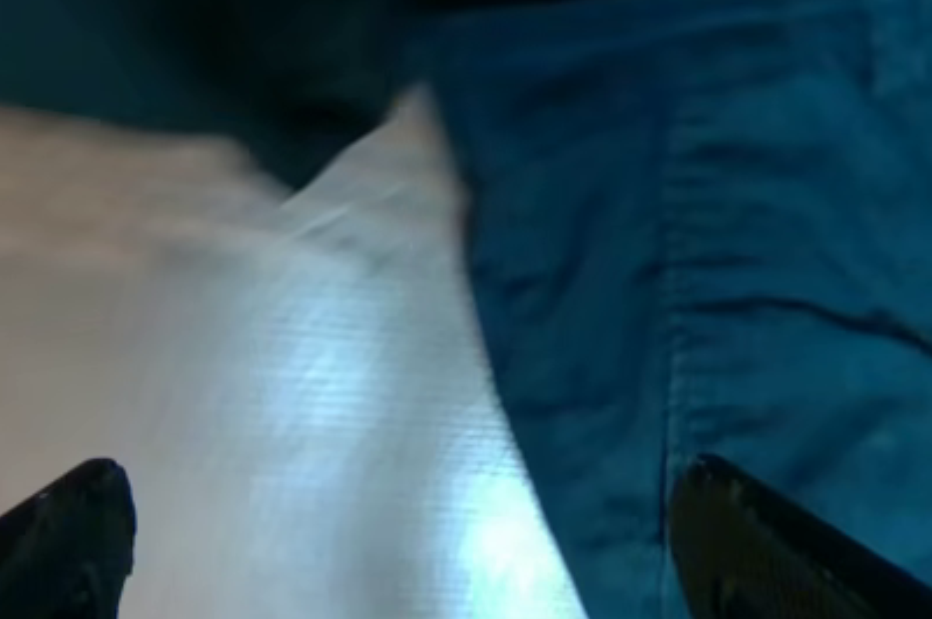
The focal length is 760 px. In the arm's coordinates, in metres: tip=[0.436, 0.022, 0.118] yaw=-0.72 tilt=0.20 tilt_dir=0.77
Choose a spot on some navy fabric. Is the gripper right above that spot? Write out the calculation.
Navy fabric: pixel (800, 154)
Where the gripper would land: (393, 237)
Error right in the picture ≈ 0.114 m
Error up in the picture ≈ 0.025 m
Picture right, in the arm's axes = (cos(yaw), sin(yaw)) = (cos(-0.72), sin(-0.72)) = (0.752, -0.659)
Picture up, in the arm's axes = (-sin(yaw), cos(yaw)) = (0.659, 0.752)
Move = error right · picture right + error up · picture up = 0.114 · (0.752, -0.659) + 0.025 · (0.659, 0.752) = (0.102, -0.056) m
Goal = tip + move = (0.436, 0.022) + (0.102, -0.056) = (0.538, -0.034) m
Distance to move = √(0.102² + (-0.056)²) = 0.116 m
Lined up (within 0.02 m)? 0.116 ≥ 0.02, so no
